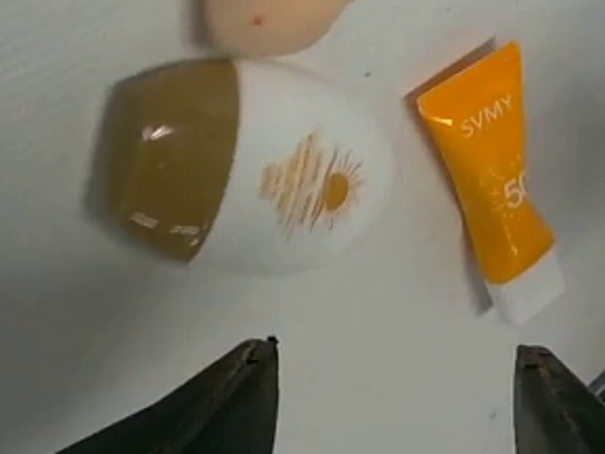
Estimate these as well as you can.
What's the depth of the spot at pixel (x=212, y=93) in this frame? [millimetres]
214 millimetres
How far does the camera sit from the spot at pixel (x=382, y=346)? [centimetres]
32.0 centimetres
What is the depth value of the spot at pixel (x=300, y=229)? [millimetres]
242 millimetres
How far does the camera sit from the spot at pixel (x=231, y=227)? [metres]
0.226 metres
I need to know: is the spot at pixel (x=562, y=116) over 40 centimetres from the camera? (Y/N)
N
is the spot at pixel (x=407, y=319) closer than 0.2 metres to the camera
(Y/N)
N
